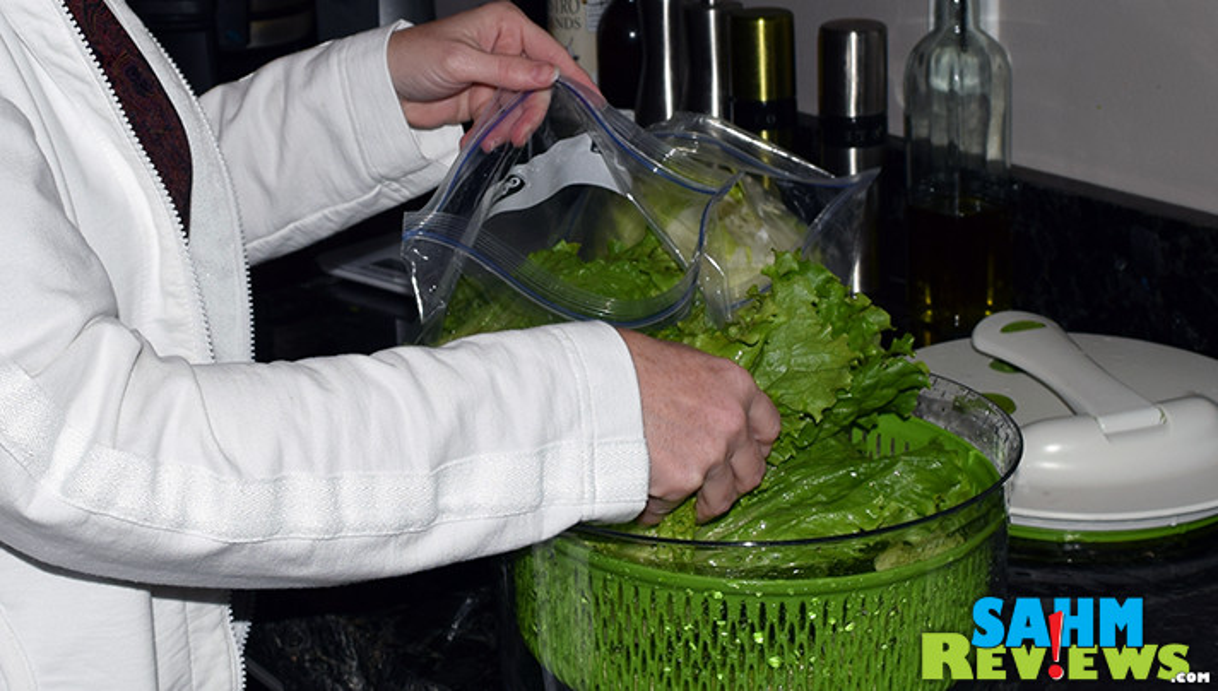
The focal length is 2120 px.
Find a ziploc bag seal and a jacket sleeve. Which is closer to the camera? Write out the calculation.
Ziploc bag seal: pixel (597, 211), depth ~ 114.8 cm
Jacket sleeve: pixel (320, 142), depth ~ 127.8 cm
Comparison: 114.8 < 127.8
Answer: ziploc bag seal
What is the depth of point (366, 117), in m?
1.263
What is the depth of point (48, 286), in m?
0.896
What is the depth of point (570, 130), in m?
1.173
